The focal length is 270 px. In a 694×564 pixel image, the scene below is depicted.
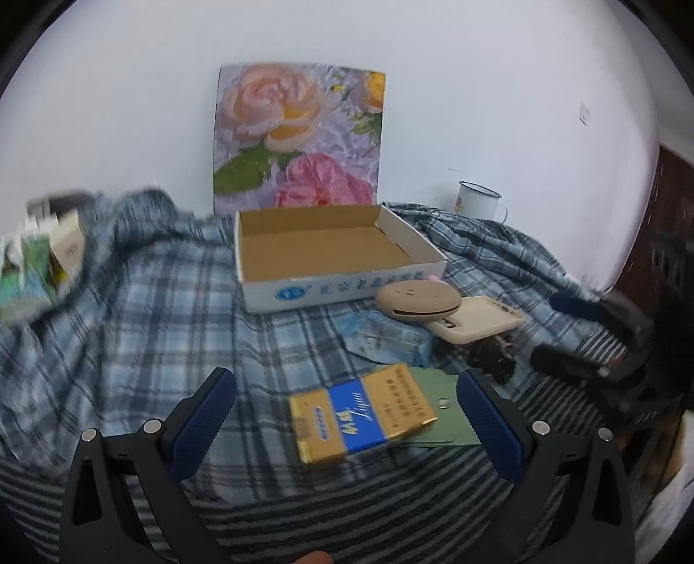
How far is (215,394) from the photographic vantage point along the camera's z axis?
0.280ft

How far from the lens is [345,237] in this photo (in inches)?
15.84

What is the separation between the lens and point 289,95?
0.35 meters

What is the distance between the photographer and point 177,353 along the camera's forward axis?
0.20m

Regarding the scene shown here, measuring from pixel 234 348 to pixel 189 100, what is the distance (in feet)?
1.43

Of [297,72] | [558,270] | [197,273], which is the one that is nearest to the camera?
[197,273]

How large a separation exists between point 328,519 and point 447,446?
97mm

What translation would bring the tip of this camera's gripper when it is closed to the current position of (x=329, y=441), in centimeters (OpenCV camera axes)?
(-1.1, 5.5, 1.2)

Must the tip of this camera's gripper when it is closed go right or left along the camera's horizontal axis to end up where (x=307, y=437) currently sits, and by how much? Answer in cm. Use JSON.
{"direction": "left", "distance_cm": 2.4}

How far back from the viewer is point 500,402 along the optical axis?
0.08 meters

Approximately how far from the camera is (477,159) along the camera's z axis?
582mm

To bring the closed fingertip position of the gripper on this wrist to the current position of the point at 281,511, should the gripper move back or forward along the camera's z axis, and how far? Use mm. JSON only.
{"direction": "back", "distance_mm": 30}

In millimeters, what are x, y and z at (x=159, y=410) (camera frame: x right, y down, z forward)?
(-145, 91, 153)

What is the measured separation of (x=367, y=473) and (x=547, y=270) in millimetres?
430

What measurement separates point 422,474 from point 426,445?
0.081 ft

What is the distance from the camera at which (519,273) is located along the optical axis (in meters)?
0.36

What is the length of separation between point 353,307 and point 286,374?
0.11 m

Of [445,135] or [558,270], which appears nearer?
[558,270]

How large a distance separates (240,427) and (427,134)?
62.3 centimetres

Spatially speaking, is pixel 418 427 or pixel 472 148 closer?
pixel 418 427

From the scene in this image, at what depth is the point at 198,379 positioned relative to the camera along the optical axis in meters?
0.18

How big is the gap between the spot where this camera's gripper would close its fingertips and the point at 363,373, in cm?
9.0

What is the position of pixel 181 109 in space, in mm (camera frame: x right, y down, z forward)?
(-291, -322, 318)

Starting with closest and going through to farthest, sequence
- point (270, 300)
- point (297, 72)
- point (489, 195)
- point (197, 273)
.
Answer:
point (270, 300) → point (197, 273) → point (297, 72) → point (489, 195)

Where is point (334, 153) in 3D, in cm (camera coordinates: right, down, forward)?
(-2.3, -24.3, 42.0)

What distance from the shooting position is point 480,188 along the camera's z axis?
0.56m

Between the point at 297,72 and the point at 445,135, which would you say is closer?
the point at 297,72
